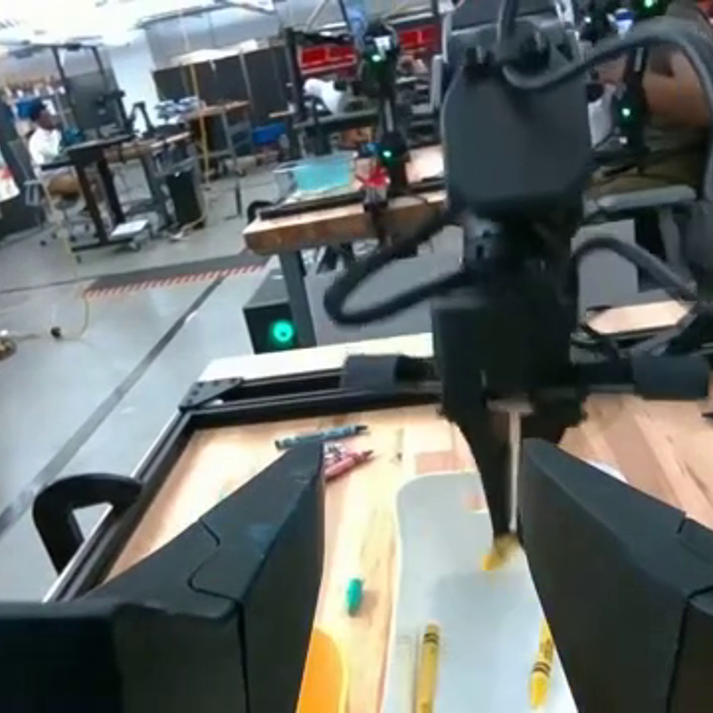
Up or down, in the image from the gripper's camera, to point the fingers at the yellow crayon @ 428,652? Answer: down
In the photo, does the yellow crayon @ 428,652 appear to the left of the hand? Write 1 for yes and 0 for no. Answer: 0
